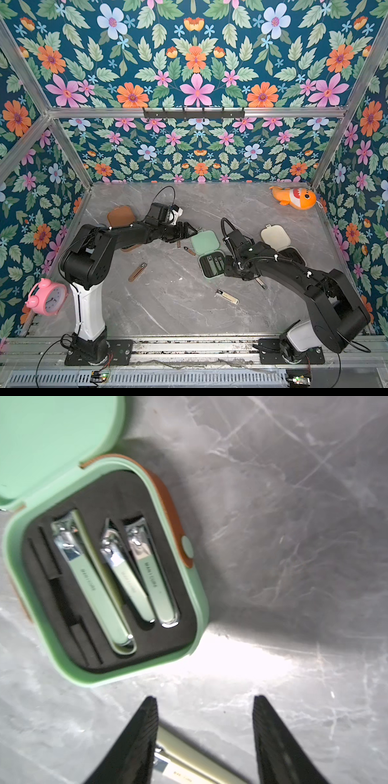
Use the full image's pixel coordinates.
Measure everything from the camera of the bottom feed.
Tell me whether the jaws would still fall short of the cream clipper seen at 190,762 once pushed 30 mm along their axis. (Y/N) N
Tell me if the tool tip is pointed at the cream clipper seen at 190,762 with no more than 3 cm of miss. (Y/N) N
